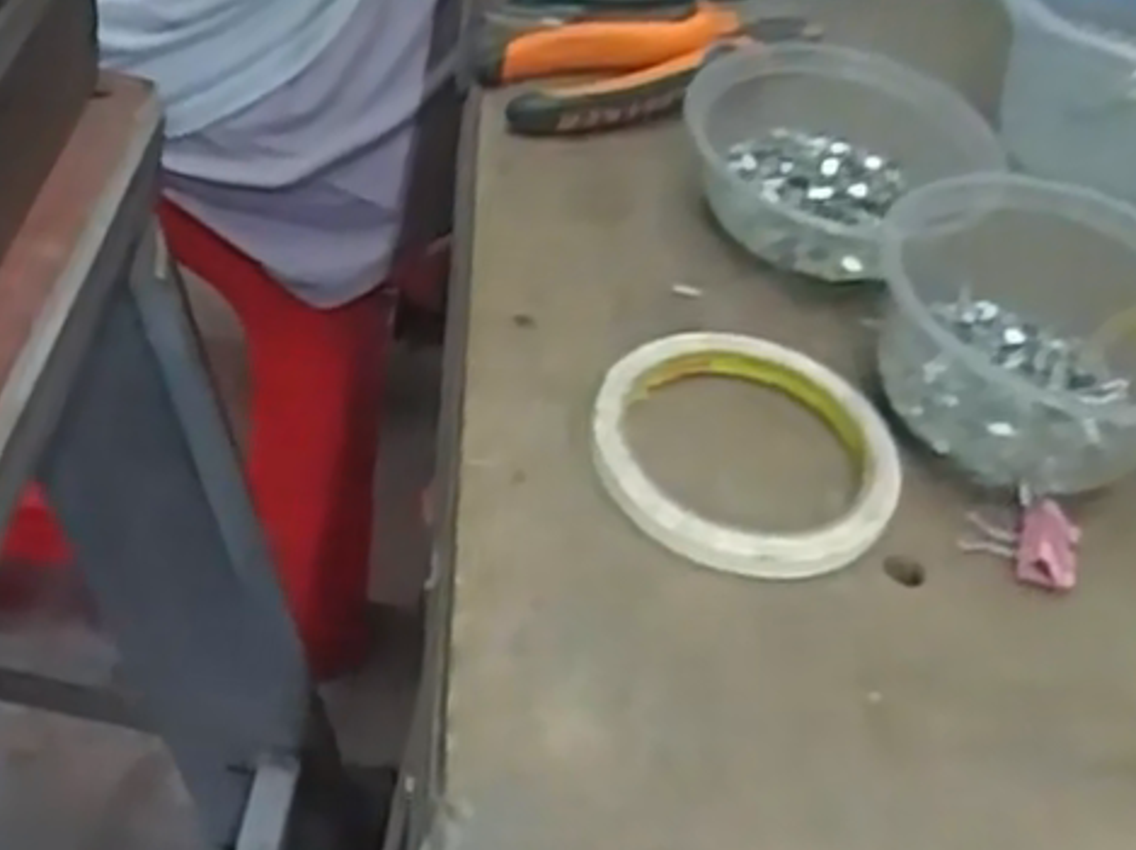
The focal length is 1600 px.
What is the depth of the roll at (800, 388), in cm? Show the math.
Endpoints: (592, 454), (900, 456)
True span ≈ 9.9 cm
Span in the image = √((900 − 592)² + (456 − 454)²) = 308 px
Depth = focal length × true span ÷ span in the image = 1600 × 9.9 ÷ 308 = 51.4 cm
